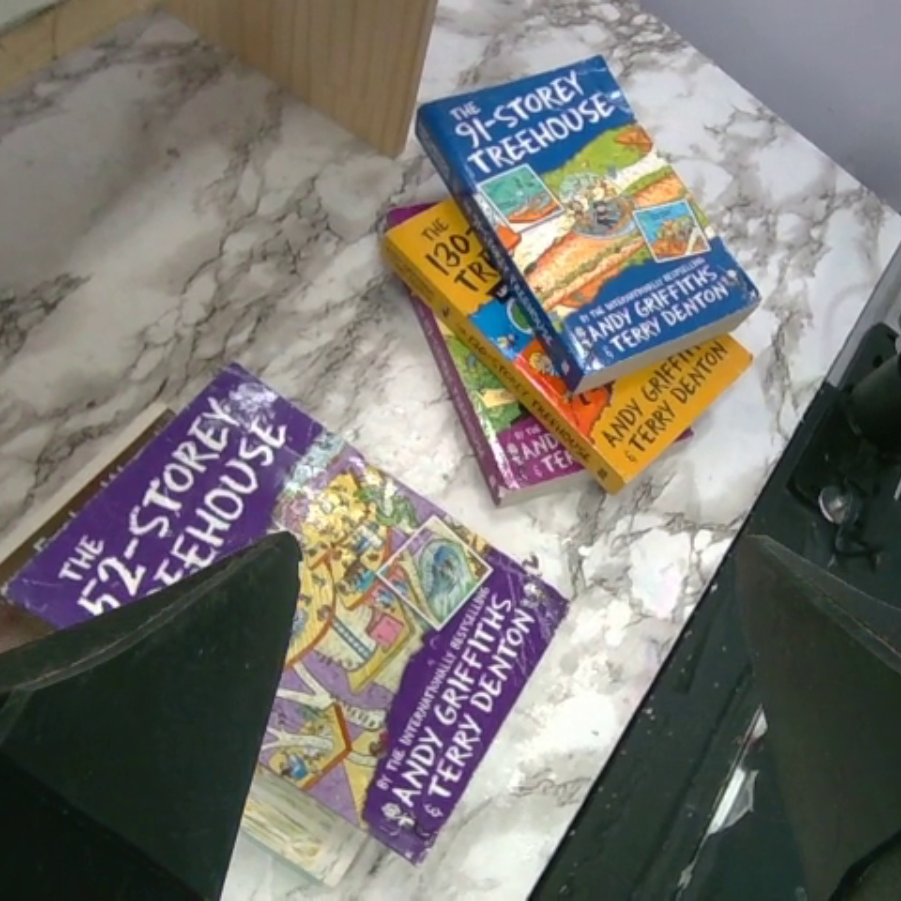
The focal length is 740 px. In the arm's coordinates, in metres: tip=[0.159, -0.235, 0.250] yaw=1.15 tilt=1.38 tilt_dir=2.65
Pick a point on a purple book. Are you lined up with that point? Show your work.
Purple book: pixel (421, 637)
Going straight down, the gripper lands at: (385, 709)
Error right in the picture ≈ 0.013 m
Error up in the picture ≈ 0.031 m
Picture right, in the arm's axes = (cos(yaw), sin(yaw)) = (cos(1.15), sin(1.15)) = (0.408, 0.913)
Picture up, in the arm's axes = (-sin(yaw), cos(yaw)) = (-0.913, 0.408)
Move = error right × picture right + error up × picture up = 0.013 × (0.408, 0.913) + 0.031 × (-0.913, 0.408) = (-0.023, 0.025) m
Target = tip + move = (0.159, -0.235) + (-0.023, 0.025) = (0.136, -0.210) m
Length of the move = √((-0.023)² + 0.025²) = 0.034 m
Lined up (within 0.02 m)? 0.034 ≥ 0.02, so no
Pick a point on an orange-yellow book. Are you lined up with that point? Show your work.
Orange-yellow book: pixel (616, 427)
Going straight down, the gripper lands at: (385, 709)
Error right in the picture ≈ 0.111 m
Error up in the picture ≈ 0.157 m
Picture right, in the arm's axes = (cos(yaw), sin(yaw)) = (cos(1.15), sin(1.15)) = (0.408, 0.913)
Picture up, in the arm's axes = (-sin(yaw), cos(yaw)) = (-0.913, 0.408)
Move = error right × picture right + error up × picture up = 0.111 × (0.408, 0.913) + 0.157 × (-0.913, 0.408) = (-0.098, 0.165) m
Target = tip + move = (0.159, -0.235) + (-0.098, 0.165) = (0.061, -0.070) m
Length of the move = √((-0.098)² + 0.165²) = 0.192 m
Lined up (within 0.02 m)? 0.192 ≥ 0.02, so no
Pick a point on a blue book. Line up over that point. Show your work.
Blue book: pixel (609, 254)
Going straight down, the gripper lands at: (385, 709)
Error right in the picture ≈ 0.098 m
Error up in the picture ≈ 0.254 m
Picture right, in the arm's axes = (cos(yaw), sin(yaw)) = (cos(1.15), sin(1.15)) = (0.408, 0.913)
Picture up, in the arm's axes = (-sin(yaw), cos(yaw)) = (-0.913, 0.408)
Move = error right × picture right + error up × picture up = 0.098 × (0.408, 0.913) + 0.254 × (-0.913, 0.408) = (-0.192, 0.193) m
Target = tip + move = (0.159, -0.235) + (-0.192, 0.193) = (-0.033, -0.042) m
Length of the move = √((-0.192)² + 0.193²) = 0.272 m
Lined up before moving (within 0.02 m)? 0.272 ≥ 0.02, so no
